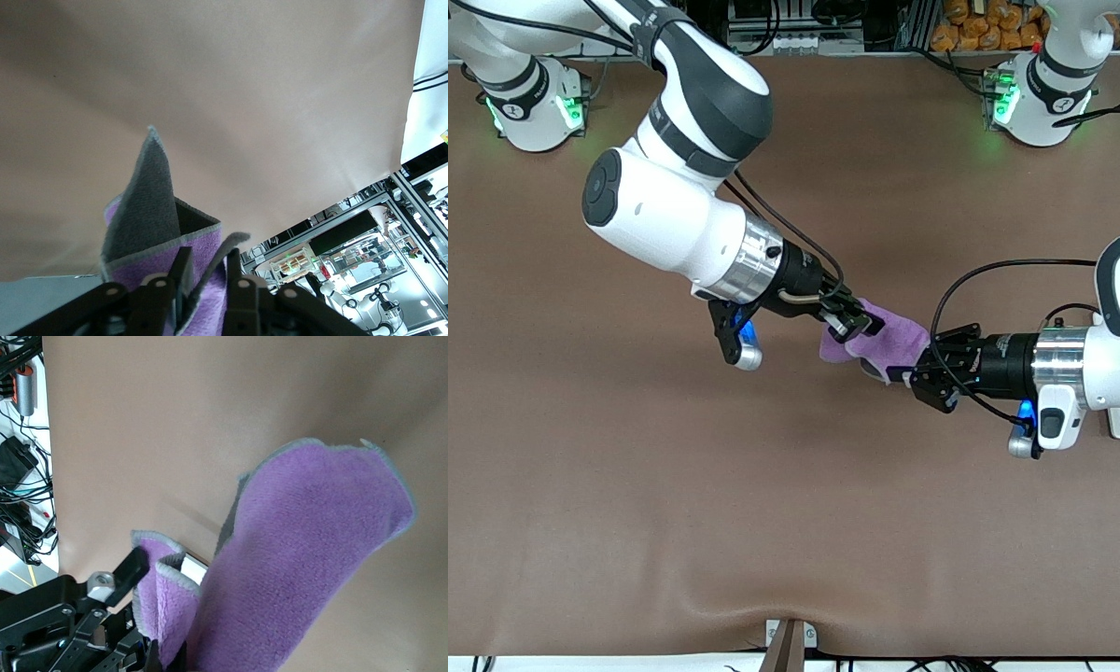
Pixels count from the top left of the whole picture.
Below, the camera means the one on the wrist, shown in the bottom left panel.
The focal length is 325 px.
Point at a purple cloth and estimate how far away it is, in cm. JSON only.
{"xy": [297, 578], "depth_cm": 17.1}
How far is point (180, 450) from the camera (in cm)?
53.6
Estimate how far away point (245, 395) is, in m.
0.421
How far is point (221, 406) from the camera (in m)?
0.448
